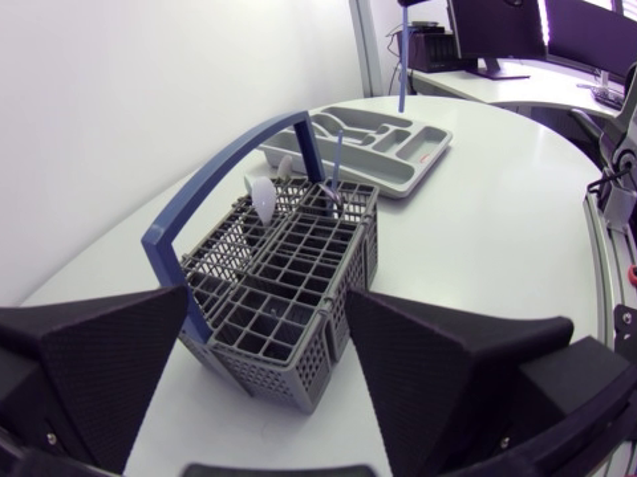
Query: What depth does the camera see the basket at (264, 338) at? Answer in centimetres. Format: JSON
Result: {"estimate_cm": 19.0}
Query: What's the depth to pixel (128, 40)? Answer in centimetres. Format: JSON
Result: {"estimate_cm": 46.0}
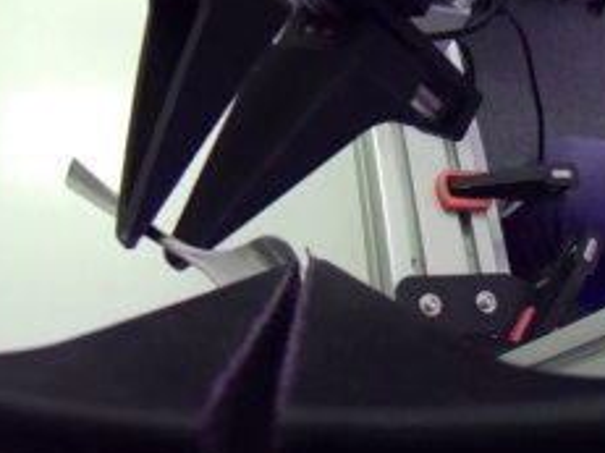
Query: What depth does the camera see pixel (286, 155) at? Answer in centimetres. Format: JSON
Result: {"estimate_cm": 15.8}
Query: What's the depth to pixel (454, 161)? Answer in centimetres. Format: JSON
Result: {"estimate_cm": 41.8}
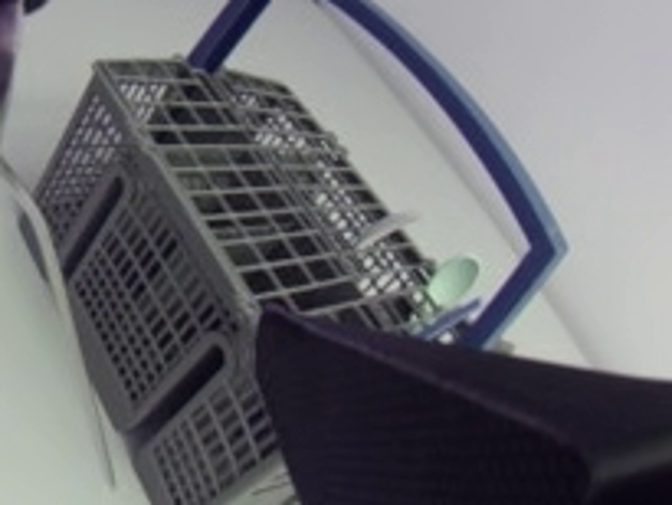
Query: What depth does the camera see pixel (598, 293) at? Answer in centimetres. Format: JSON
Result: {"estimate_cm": 77.7}
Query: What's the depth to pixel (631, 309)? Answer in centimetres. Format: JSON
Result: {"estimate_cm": 74.9}
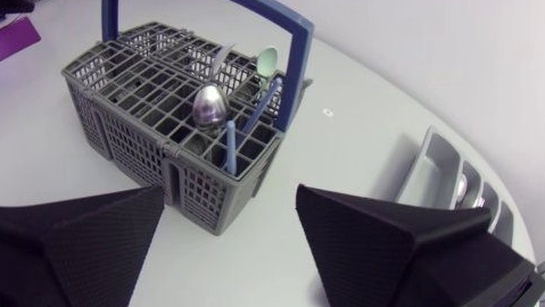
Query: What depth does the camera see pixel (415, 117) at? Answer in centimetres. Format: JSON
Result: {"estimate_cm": 52.0}
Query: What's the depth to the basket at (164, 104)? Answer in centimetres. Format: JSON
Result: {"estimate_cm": 19.5}
